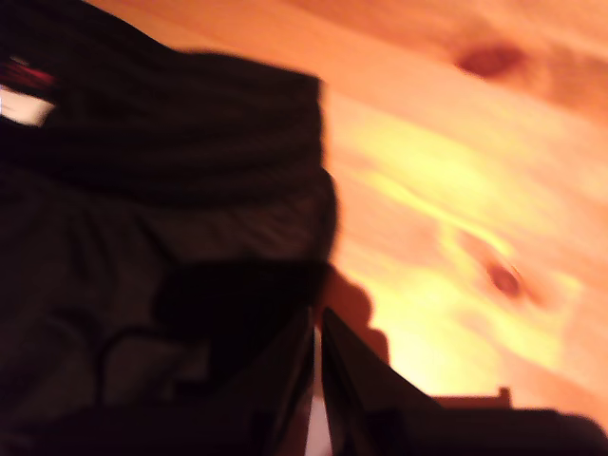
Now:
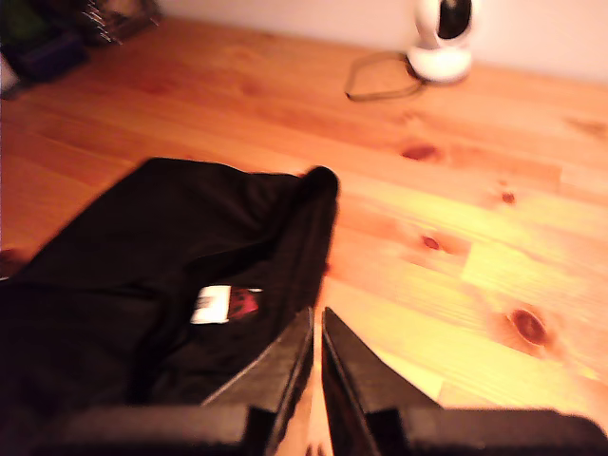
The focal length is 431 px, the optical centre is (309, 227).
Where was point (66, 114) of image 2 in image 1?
out of view
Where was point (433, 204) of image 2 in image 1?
[511, 188]
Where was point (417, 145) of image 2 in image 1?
[489, 44]
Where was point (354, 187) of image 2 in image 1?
[363, 138]
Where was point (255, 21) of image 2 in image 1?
out of view
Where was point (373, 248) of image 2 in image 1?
[393, 287]
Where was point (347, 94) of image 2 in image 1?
out of view
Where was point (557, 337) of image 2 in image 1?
out of view
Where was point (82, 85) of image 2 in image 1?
out of view
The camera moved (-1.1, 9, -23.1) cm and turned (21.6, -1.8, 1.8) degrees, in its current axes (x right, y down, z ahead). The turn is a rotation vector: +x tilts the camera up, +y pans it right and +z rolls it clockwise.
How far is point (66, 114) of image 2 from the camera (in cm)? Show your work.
Same point in image 1: out of view, so can't triangulate
Estimated depth ~ 65.9 cm
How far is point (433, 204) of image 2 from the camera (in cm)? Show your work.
Same point in image 1: (511, 188)
Lens distortion: small
Corrected for the turn = (511, 188) rotated by (-21.6, 1.8, -1.8) degrees = (537, 348)
Disparity in y = 348 - 204 = 144 px
Pixels from centre = 348 - 227 = 121 px
Depth = (focal length * move down - pixels from centre * move ahead) / disparity = (431 * 9 - 121 * (-23.1)) / 144 = (3879 - (-2795.1)) / 144 = 6674.1 / 144 = 46.3 cm
